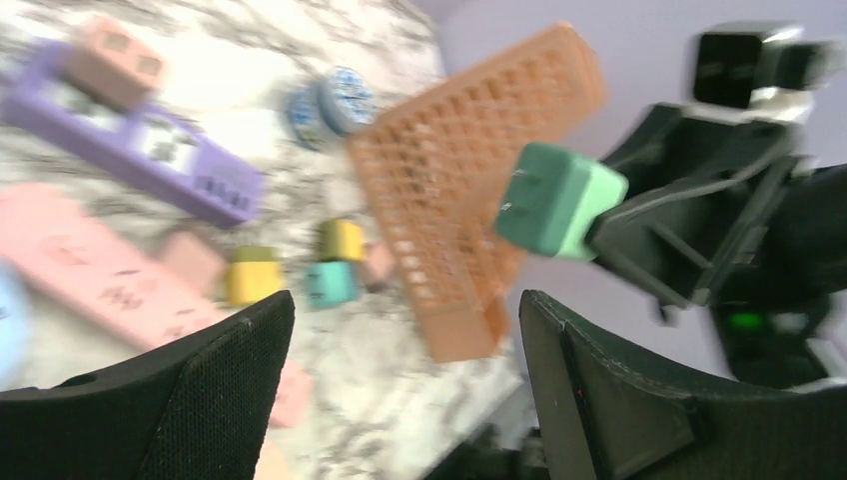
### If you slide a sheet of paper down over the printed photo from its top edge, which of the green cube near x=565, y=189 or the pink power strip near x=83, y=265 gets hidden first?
The green cube

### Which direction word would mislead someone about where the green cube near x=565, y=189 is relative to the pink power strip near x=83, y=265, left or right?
Left

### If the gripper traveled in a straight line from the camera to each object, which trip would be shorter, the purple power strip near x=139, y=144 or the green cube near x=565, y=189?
The green cube

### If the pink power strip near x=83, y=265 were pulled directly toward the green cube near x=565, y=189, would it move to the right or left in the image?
Right

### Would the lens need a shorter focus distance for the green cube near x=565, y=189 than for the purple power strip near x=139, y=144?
Yes

